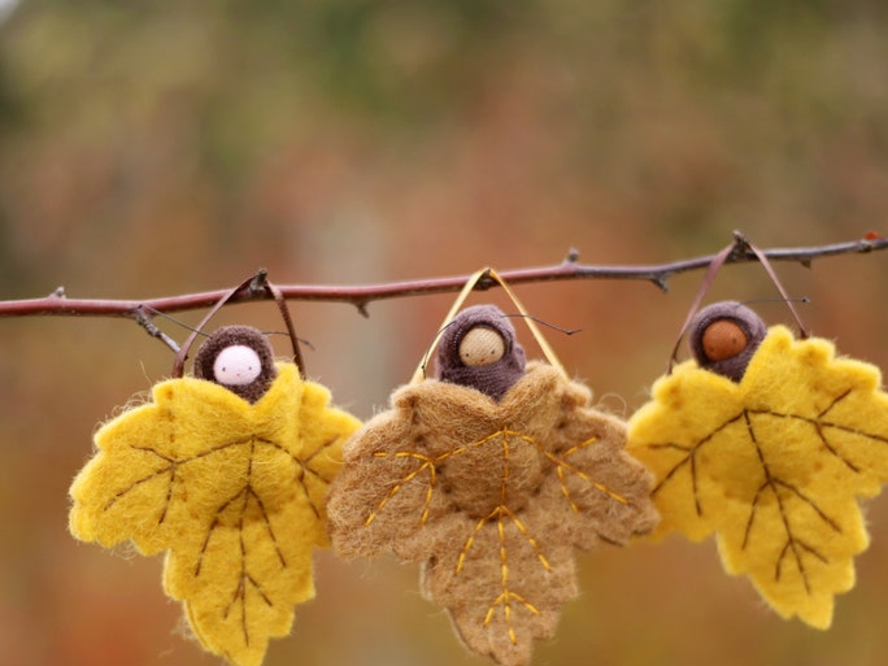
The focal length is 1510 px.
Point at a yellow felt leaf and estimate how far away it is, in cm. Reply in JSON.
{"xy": [779, 465], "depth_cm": 39.4}
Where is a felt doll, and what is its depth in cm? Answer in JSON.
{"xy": [491, 486], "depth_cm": 36.9}
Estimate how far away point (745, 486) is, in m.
0.400
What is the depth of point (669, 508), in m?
0.400
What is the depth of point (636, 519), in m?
0.384
